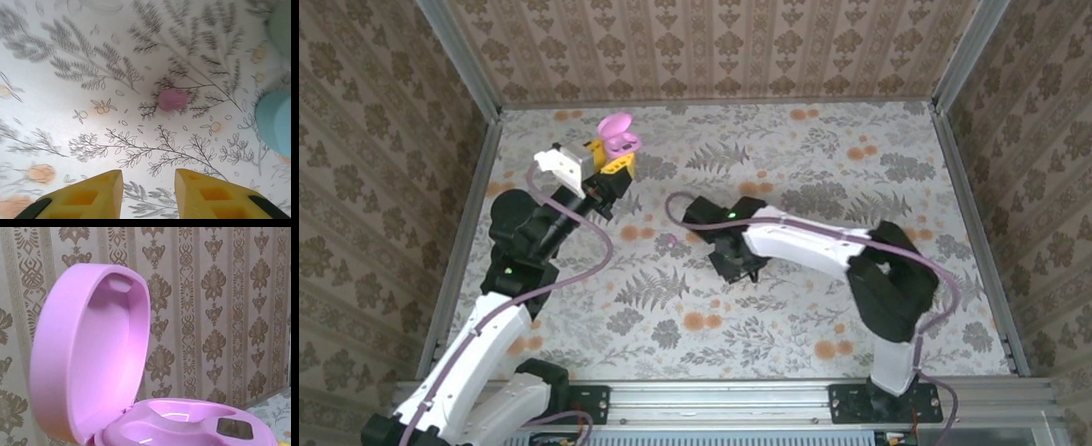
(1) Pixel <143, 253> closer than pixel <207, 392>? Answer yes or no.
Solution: Yes.
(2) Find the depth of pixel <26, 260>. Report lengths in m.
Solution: 0.534
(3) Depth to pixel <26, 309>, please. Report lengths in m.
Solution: 0.550
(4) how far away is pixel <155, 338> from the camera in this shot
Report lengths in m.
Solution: 0.687
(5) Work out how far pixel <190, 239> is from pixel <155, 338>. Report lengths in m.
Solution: 0.196
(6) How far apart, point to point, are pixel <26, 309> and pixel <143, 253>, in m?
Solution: 0.215
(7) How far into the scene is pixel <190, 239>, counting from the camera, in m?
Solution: 0.679
